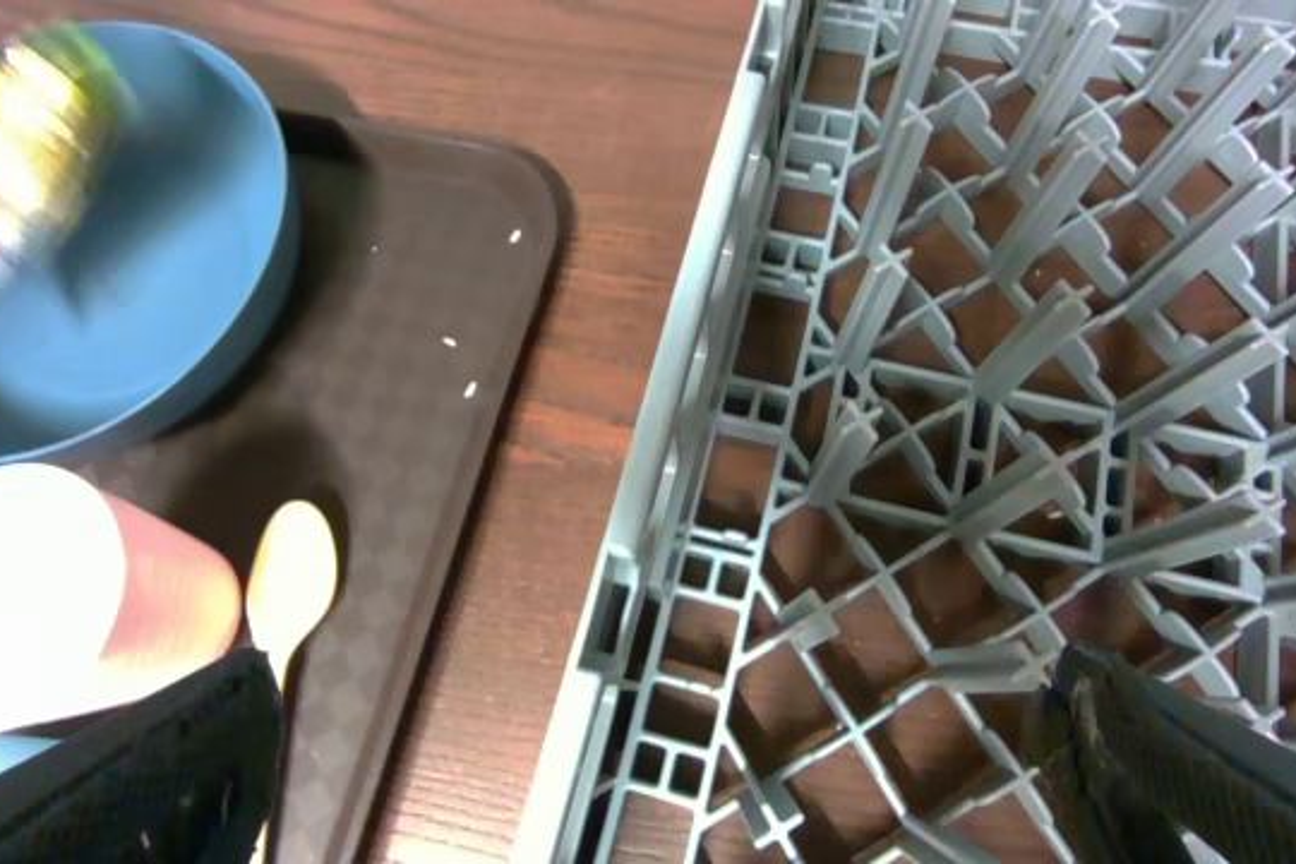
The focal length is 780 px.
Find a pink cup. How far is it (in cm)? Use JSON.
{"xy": [61, 601], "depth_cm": 21.9}
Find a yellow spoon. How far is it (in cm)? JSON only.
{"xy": [296, 572], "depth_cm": 29.4}
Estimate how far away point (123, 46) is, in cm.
34.0
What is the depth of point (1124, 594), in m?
0.28
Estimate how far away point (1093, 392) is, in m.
0.29
